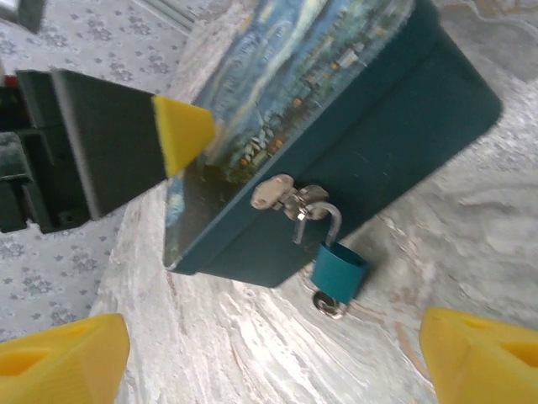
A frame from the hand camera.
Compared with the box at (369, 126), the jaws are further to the left in the image.
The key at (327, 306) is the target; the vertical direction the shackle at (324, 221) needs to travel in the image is down.
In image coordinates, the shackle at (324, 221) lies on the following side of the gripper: right.
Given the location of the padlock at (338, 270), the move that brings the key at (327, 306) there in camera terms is 1 mm right, 24 mm up and 21 mm back.
